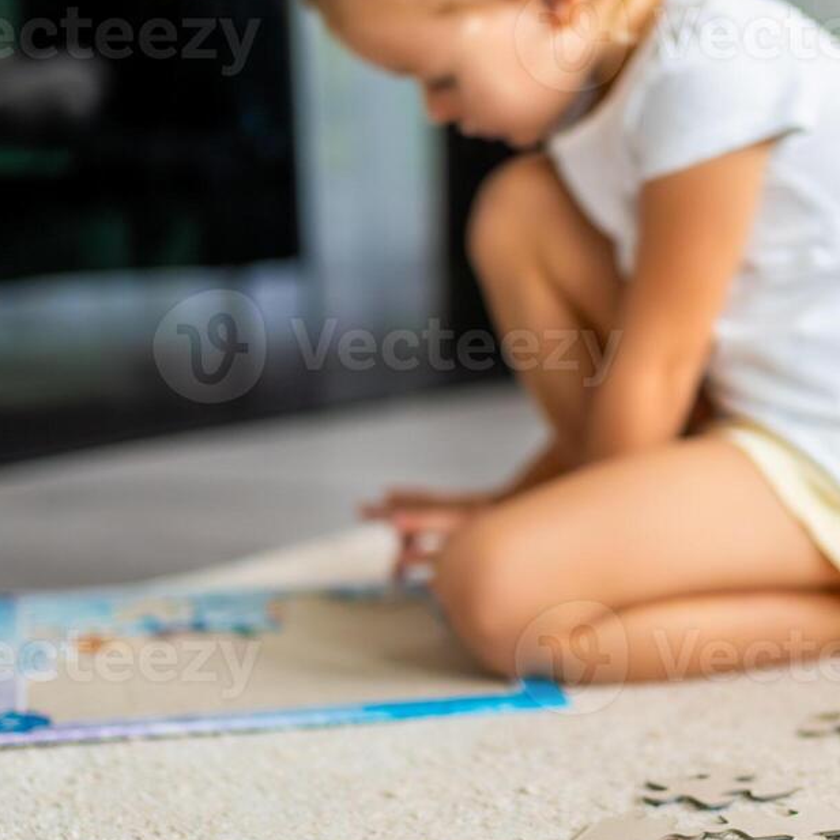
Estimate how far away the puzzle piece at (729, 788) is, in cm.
89.6
